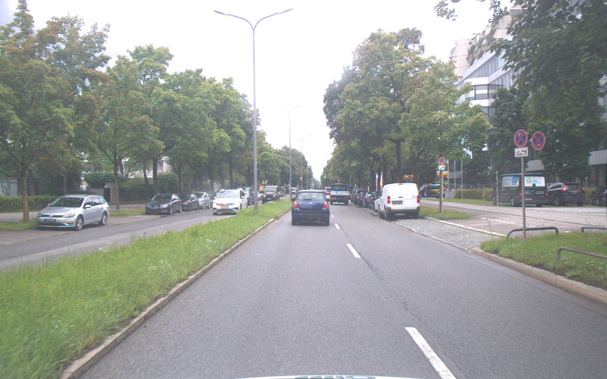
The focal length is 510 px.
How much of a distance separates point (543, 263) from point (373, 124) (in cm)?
3056

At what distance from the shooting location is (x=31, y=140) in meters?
22.0

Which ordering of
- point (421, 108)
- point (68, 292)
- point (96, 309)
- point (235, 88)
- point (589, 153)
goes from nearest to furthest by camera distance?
1. point (96, 309)
2. point (68, 292)
3. point (421, 108)
4. point (589, 153)
5. point (235, 88)

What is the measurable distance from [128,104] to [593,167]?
3536cm

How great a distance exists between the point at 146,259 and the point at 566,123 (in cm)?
3795

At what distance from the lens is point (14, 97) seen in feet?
70.7

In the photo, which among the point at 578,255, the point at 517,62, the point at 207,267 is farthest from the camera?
the point at 517,62

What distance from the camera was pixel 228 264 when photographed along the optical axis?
10.3 m

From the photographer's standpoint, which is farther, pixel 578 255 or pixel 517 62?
pixel 517 62

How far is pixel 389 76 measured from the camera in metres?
35.5

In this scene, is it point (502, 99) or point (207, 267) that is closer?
point (207, 267)

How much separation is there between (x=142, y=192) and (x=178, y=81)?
72.1ft

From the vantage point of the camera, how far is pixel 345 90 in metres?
35.5

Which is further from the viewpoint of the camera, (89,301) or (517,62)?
(517,62)

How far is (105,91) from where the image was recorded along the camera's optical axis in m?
31.6

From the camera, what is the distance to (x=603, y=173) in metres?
45.3

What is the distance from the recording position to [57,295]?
5.04 meters

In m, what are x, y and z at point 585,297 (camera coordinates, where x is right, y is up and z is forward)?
(4.19, -1.60, 7.73)

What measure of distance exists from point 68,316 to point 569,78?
1157 cm

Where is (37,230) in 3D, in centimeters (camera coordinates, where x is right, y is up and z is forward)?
(-1182, -183, 2224)

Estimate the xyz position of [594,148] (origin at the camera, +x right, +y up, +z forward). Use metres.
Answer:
(22.35, 2.86, 39.95)

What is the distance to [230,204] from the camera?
3322 centimetres

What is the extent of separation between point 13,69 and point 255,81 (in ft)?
35.7
